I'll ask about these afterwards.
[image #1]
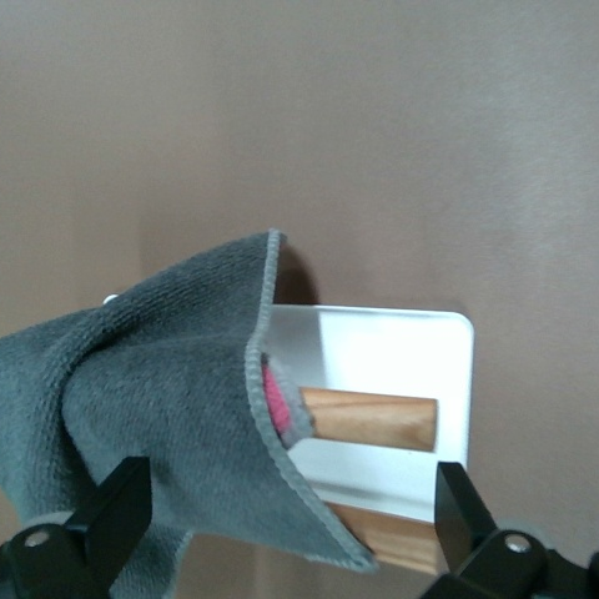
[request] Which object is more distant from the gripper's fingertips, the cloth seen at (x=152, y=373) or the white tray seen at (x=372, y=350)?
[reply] the white tray
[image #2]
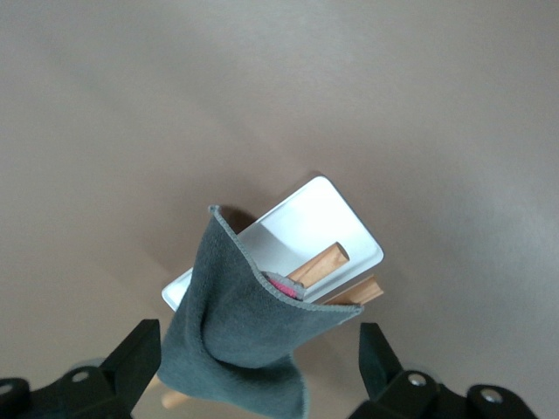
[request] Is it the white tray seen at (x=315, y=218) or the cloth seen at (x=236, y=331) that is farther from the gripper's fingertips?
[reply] the white tray
